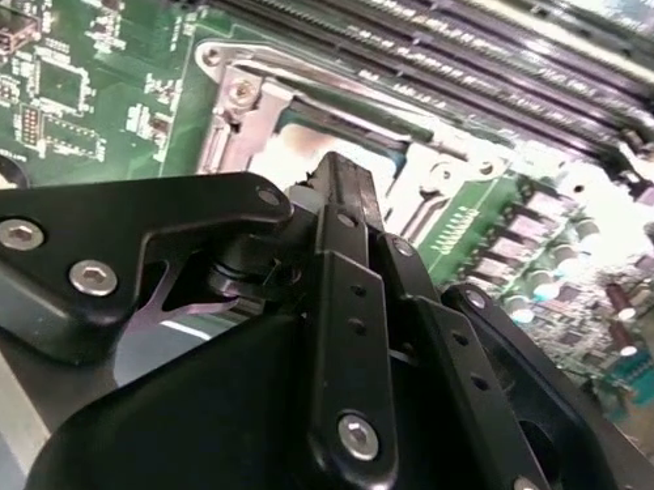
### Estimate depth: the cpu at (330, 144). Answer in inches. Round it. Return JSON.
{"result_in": 6}

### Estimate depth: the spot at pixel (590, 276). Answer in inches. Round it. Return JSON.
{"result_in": 8}

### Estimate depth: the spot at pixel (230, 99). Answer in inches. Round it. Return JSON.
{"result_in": 6}

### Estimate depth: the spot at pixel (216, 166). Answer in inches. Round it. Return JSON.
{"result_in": 7}

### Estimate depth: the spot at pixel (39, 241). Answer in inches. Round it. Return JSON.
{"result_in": 3}

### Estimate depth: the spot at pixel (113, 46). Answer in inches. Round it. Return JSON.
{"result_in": 6}

